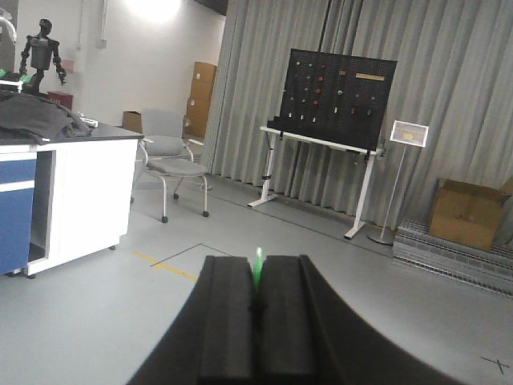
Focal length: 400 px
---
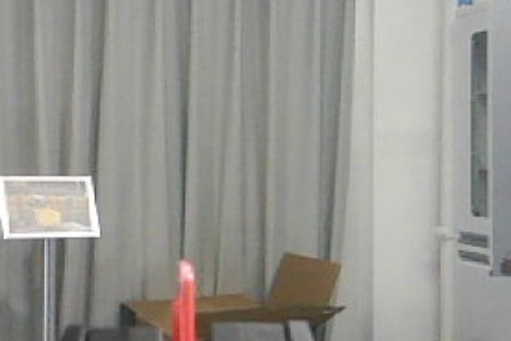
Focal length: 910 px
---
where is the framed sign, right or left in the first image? right
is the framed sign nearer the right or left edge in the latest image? left
